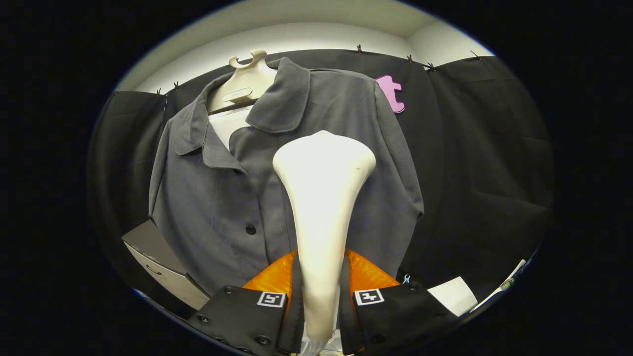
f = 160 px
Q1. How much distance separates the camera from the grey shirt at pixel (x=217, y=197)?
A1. 18.7 centimeters.

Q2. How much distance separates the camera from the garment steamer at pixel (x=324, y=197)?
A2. 12.3 centimeters.

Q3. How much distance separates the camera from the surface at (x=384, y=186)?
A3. 18.5 centimeters.

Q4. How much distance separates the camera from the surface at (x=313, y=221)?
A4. 12.0 centimeters.

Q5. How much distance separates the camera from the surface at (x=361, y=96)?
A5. 18.2 centimeters.

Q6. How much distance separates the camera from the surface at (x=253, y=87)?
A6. 18.6 centimeters.

